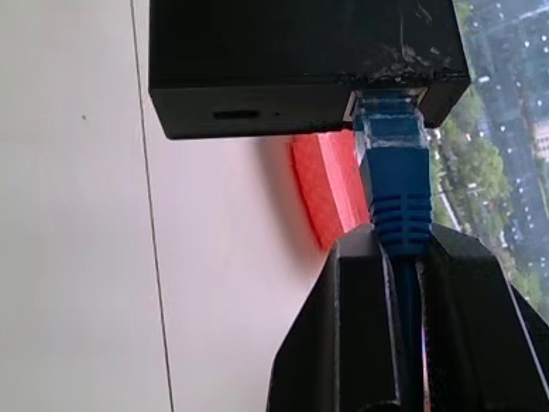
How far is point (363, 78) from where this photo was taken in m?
0.096

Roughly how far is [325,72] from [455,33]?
0.028 meters

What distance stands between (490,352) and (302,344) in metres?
0.024

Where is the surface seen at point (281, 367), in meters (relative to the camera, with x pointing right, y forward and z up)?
(0.001, 0.070, -0.020)

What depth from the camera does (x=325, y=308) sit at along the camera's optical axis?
0.077m

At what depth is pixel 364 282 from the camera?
7.7cm

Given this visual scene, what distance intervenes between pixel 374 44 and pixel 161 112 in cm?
4.1

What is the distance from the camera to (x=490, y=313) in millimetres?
65

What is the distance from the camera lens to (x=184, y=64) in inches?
3.85

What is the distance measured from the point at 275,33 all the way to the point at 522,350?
0.217 ft

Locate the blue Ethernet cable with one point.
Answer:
(398, 175)

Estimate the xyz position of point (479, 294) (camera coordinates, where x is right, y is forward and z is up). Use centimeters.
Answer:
(2.6, 6.8, -1.1)

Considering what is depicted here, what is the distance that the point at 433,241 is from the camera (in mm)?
84

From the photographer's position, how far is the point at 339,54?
0.317 feet

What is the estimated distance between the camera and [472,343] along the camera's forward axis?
6.2 centimetres
